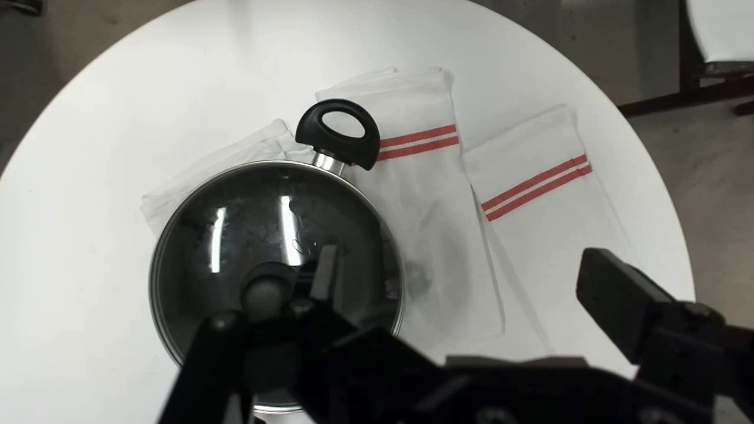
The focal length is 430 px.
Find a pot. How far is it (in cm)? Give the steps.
Position in the image: (278, 208)
Edge pixels: (156, 246), (379, 214)
Size in pixels = sqrt((379 - 156)^2 + (246 - 214)^2) = 225 px
Physical size: about 21.7 cm
Depth = focal length * physical size / size in pixels = 430 * 21.7 / 225 = 41.5 cm
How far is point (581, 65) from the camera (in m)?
1.307
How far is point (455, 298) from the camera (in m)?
0.530
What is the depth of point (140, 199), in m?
0.514
